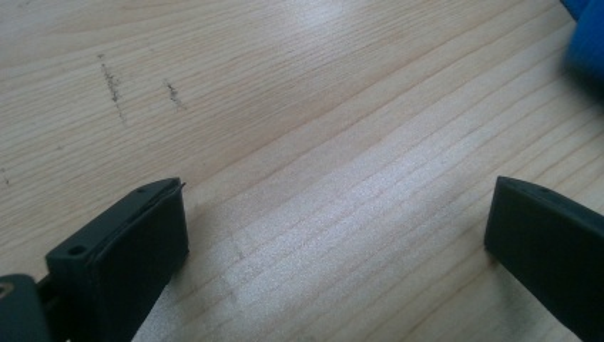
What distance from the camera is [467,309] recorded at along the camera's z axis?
0.289 ft

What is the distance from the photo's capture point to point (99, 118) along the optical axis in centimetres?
11.9

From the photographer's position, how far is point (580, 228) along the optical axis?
6.0 centimetres

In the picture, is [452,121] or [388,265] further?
[452,121]

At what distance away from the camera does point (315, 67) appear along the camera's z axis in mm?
129

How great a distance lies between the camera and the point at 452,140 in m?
0.11

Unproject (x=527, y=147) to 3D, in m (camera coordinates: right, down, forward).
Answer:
(0.082, -0.009, 0.111)

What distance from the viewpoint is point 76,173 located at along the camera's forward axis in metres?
0.11

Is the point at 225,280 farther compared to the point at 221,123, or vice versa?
the point at 221,123

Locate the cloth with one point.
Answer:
(587, 36)

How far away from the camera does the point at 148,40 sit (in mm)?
137

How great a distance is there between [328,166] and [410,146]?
3.1 cm

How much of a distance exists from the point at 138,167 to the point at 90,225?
52 mm

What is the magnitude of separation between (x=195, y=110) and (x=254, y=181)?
0.129ft

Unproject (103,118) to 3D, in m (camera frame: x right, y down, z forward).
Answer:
(-0.077, -0.020, 0.119)

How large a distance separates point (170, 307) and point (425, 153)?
0.10 meters

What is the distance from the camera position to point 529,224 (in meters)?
0.07

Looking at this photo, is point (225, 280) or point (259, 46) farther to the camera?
point (259, 46)
